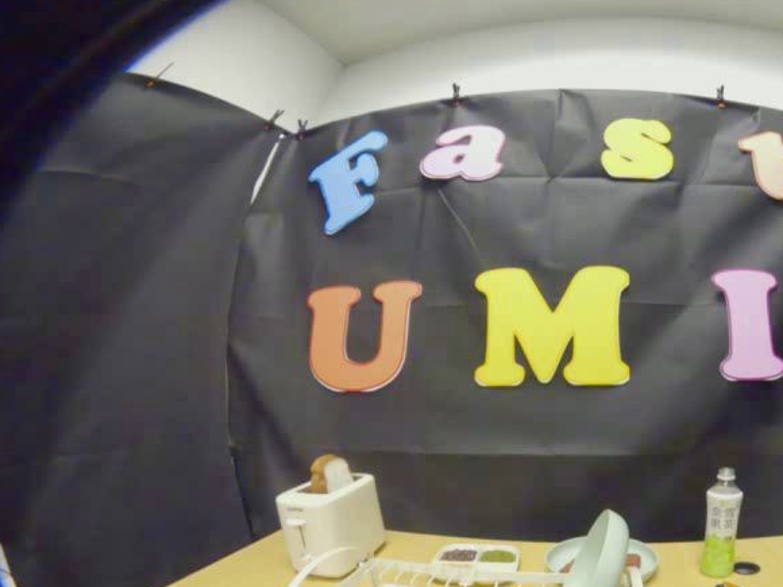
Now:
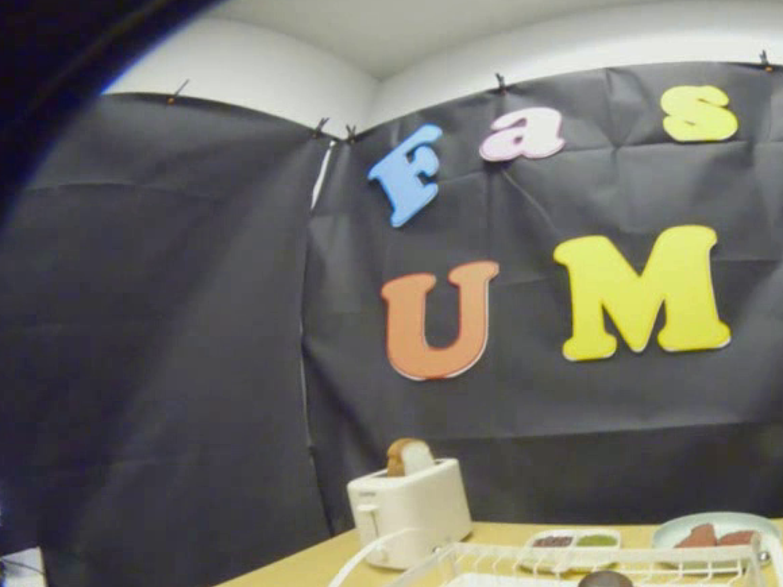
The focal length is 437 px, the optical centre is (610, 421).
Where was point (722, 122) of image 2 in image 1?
[659, 160]
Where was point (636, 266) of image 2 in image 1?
[550, 301]
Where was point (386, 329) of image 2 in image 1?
[310, 339]
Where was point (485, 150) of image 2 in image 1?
[425, 166]
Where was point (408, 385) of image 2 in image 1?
[327, 395]
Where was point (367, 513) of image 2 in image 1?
[295, 527]
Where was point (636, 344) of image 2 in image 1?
[543, 376]
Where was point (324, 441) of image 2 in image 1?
[244, 443]
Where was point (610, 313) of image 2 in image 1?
[522, 344]
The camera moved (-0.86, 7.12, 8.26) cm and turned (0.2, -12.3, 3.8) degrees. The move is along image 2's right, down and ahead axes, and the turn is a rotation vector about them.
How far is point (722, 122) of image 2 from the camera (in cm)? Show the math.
Same point in image 1: (659, 160)
Lens distortion: too large to triangulate
Depth ≈ 80.2 cm
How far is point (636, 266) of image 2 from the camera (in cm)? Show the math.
Same point in image 1: (550, 301)
Lens distortion: too large to triangulate
Depth ≈ 86.2 cm
